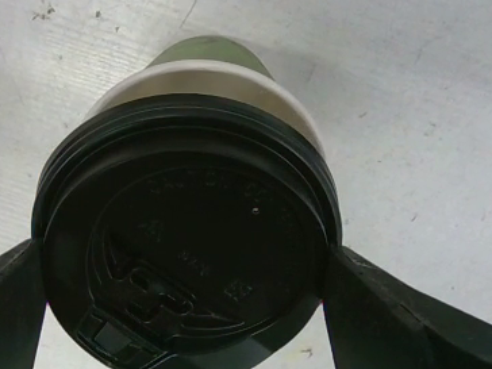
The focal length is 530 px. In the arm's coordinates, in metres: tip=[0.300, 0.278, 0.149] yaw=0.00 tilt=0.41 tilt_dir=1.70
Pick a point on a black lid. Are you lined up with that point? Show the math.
Black lid: at (187, 250)
Spot straight below the gripper: (184, 254)
Gap right in the picture ≈ 0.001 m
Gap up in the picture ≈ 0.007 m
Picture right, in the arm's axes = (cos(yaw), sin(yaw)) = (cos(0.00), sin(0.00)) = (1.000, 0.000)
Picture up, in the arm's axes = (-sin(yaw), cos(yaw)) = (0.000, 1.000)
Move = gap right × picture right + gap up × picture up = 0.001 × (1.000, 0.000) + 0.007 × (0.000, 1.000) = (0.001, 0.007) m
Goal = tip + move = (0.300, 0.278) + (0.001, 0.007) = (0.301, 0.285) m
Length of the move = √(0.001² + 0.007²) = 0.007 m
Lined up (within 0.02 m)? 0.007 < 0.02, so yes
